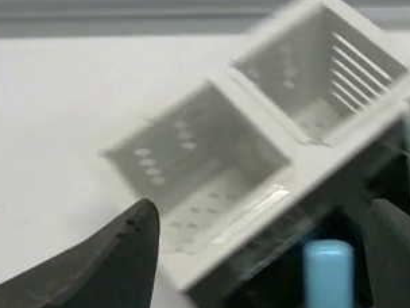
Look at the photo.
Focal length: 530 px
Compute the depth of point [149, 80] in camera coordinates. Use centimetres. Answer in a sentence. Measured from the camera, point [149, 80] is 49.4 centimetres away.
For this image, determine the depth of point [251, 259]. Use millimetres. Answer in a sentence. Looking through the camera, point [251, 259] is about 256 millimetres away.
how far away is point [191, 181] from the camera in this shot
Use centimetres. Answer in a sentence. The camera sees point [191, 181] at a depth of 38.6 centimetres.
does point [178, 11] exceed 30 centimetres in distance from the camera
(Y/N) Y
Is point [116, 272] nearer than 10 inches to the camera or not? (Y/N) Y
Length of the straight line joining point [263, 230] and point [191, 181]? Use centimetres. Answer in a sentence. The distance of point [263, 230] from point [191, 181] is about 13.0 centimetres.
